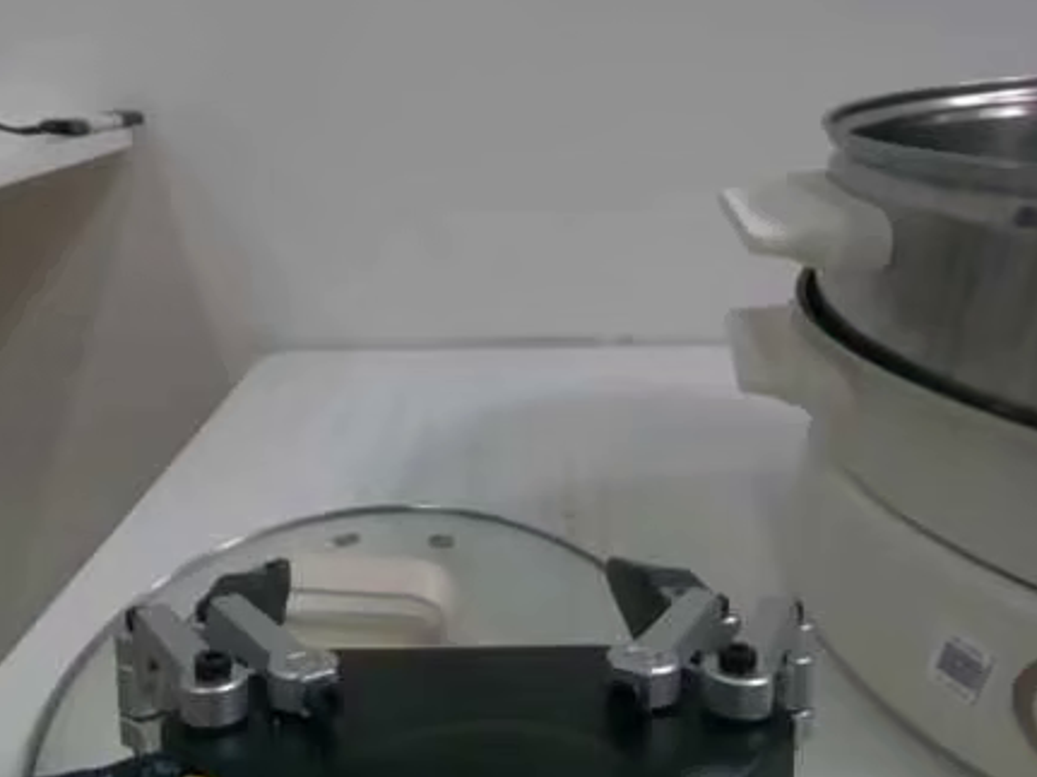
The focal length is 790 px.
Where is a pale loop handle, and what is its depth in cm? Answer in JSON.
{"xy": [800, 222], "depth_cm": 27.7}
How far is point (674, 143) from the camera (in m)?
0.613
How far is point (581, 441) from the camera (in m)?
0.540
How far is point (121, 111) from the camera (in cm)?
67.0
